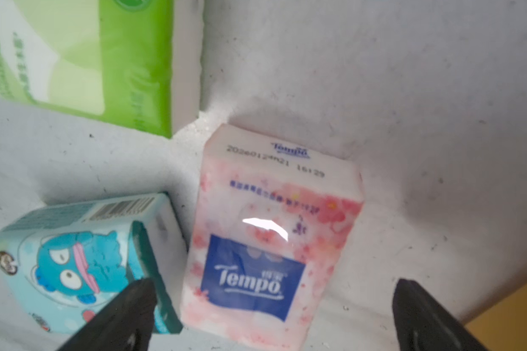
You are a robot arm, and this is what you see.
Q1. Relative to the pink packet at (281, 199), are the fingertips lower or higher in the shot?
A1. lower

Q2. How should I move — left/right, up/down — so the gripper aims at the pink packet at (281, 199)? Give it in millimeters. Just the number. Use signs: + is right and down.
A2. (+1, -31)

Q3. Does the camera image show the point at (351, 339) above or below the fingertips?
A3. below

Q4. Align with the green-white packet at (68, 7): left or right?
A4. left

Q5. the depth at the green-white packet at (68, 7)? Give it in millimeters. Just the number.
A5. 75

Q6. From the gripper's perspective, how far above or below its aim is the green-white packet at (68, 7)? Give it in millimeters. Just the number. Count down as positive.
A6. -82

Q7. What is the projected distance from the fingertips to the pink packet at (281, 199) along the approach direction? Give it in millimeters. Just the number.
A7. 8

